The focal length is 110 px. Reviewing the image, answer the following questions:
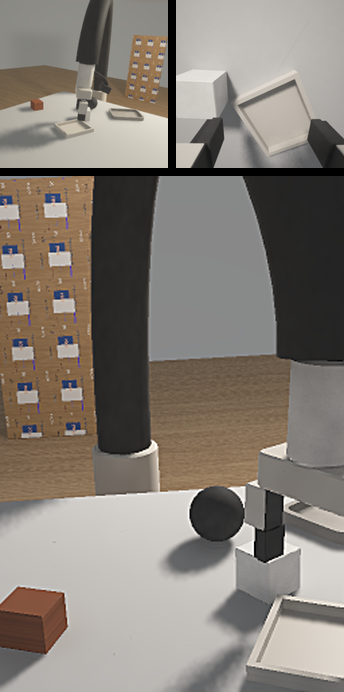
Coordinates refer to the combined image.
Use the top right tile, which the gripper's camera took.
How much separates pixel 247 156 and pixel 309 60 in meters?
0.18

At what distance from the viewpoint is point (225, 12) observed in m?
0.11

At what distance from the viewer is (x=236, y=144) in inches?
6.69

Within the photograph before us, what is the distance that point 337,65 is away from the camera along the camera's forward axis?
129 millimetres

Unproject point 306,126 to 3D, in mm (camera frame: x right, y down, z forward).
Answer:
(67, 61, 155)

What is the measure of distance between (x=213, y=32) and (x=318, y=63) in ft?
0.41

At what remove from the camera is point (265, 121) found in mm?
152

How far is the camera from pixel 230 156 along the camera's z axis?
0.588 feet

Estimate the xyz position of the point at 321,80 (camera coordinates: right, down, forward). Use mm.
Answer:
(76, -4, 135)

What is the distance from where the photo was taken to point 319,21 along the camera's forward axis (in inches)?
4.44

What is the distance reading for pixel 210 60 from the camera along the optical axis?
0.409 feet

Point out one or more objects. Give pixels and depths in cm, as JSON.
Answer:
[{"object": "tray", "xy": [277, 113], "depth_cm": 14.7}, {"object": "block", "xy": [199, 93], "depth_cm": 9.5}]

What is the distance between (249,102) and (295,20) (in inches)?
4.17

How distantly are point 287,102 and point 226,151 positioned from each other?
130 millimetres

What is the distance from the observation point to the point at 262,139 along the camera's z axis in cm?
16.0
